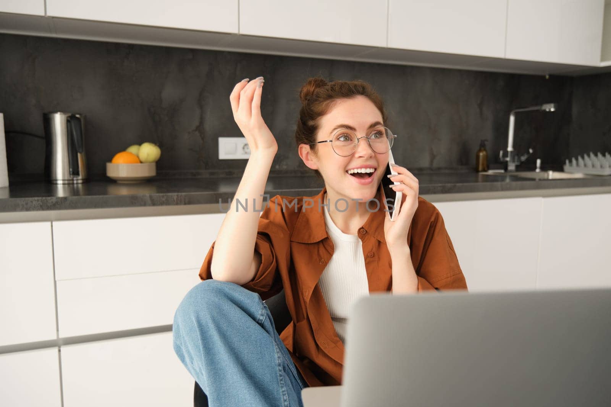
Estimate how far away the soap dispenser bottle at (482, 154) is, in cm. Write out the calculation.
Opposite edges: (482, 139), (482, 172)
Actual size: about 18.4 cm
Apparent size = 172 - 139 = 33 px
Focal length: about 480 px
Depth = focal length * actual size / apparent size = 480 * 18.4 / 33 = 267.6 cm
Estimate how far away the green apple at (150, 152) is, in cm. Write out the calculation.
Opposite edges: (138, 152), (161, 152)
Actual size: about 9.4 cm
Apparent size = 161 - 138 = 23 px
Depth = focal length * actual size / apparent size = 480 * 9.4 / 23 = 196.2 cm
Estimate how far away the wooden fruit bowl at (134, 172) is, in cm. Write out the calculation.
Opposite edges: (106, 172), (156, 172)
Actual size: about 19.8 cm
Apparent size = 156 - 106 = 50 px
Depth = focal length * actual size / apparent size = 480 * 19.8 / 50 = 190.1 cm
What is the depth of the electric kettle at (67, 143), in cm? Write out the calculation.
Opposite edges: (63, 112), (66, 184)
Actual size: about 27.1 cm
Apparent size = sqrt((66 - 63)^2 + (184 - 112)^2) = 72 px
Depth = focal length * actual size / apparent size = 480 * 27.1 / 72 = 180.7 cm
